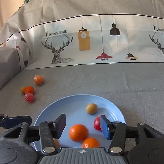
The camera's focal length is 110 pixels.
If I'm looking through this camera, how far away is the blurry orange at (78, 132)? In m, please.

0.204 m

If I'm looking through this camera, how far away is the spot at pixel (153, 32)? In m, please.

0.501 m

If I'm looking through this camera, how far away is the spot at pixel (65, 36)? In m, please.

0.602 m

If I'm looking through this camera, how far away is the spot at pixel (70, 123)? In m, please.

0.256 m

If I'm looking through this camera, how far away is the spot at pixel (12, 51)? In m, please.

0.472 m

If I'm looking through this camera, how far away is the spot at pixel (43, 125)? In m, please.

0.092 m

